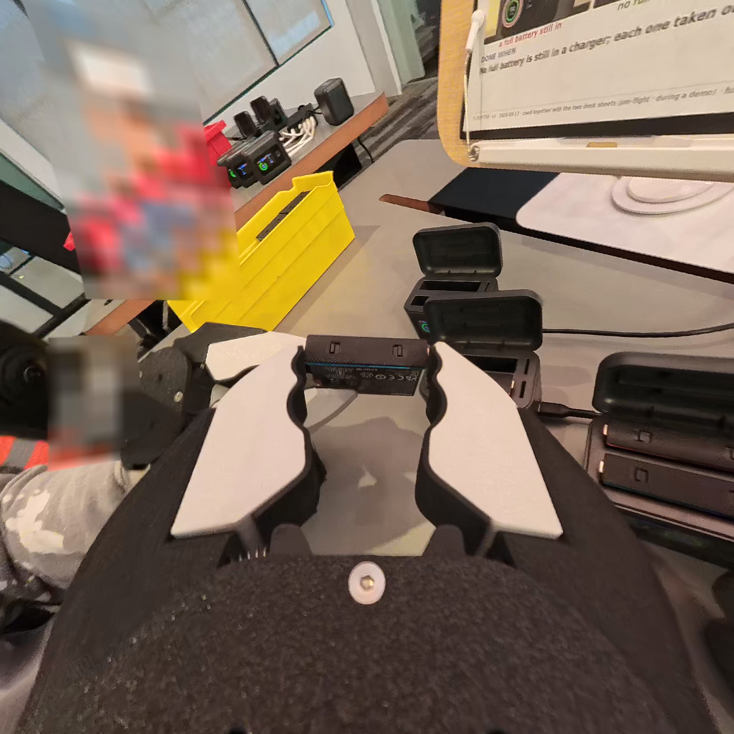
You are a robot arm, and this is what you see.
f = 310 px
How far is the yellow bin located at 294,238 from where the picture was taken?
approx. 42.9 centimetres
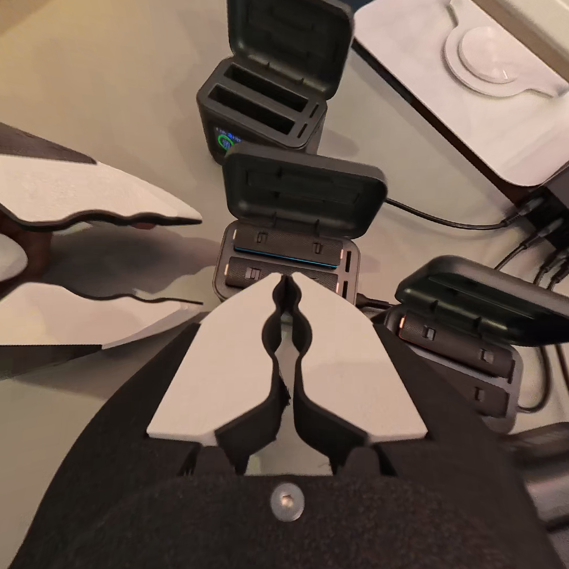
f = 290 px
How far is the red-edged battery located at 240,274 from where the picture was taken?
approx. 15.1 centimetres
